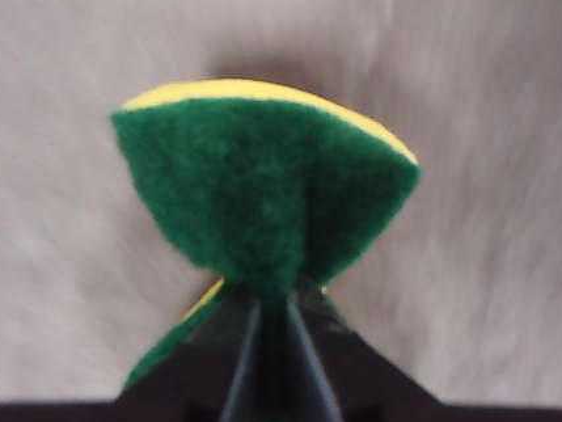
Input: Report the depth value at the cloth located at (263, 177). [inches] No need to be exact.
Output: 5 in
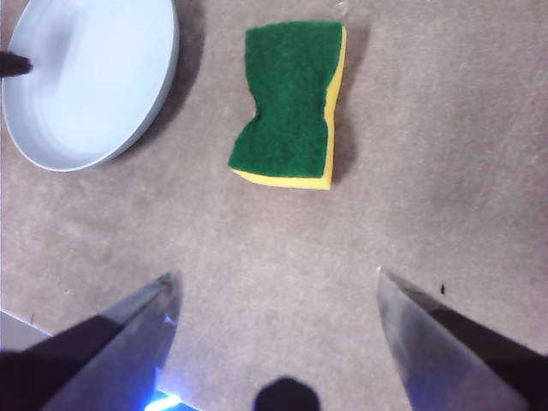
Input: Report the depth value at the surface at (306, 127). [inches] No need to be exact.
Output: 9 in
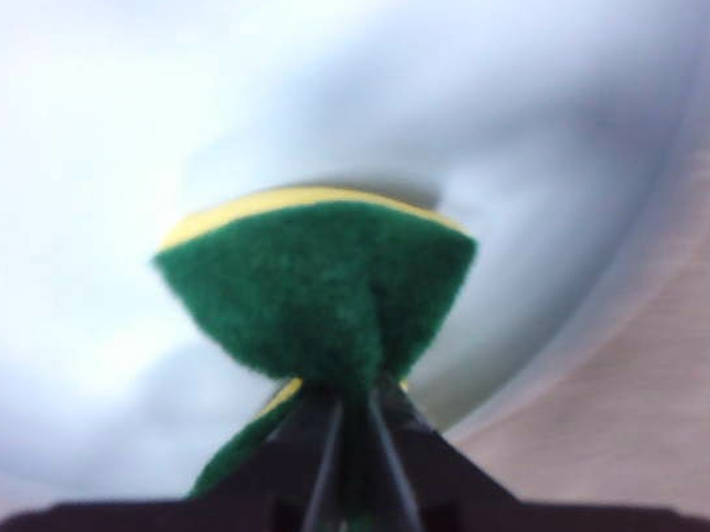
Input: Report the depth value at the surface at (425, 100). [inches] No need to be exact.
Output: 8 in
